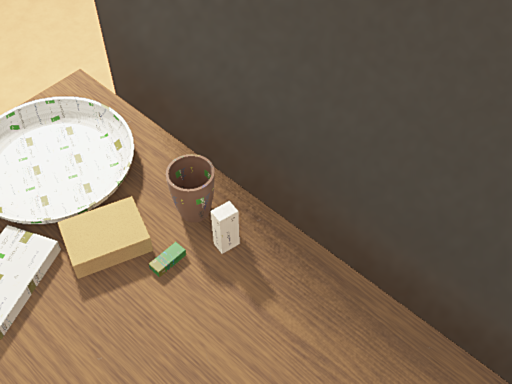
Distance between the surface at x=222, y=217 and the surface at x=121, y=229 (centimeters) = 15.2
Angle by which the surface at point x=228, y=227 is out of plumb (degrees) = 0
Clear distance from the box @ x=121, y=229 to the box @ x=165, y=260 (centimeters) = 1.9
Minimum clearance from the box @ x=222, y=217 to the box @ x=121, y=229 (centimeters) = 8.7
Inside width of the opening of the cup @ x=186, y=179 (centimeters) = 6.1
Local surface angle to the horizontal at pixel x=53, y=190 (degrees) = 0
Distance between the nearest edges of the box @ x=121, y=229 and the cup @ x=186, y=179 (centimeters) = 5.1
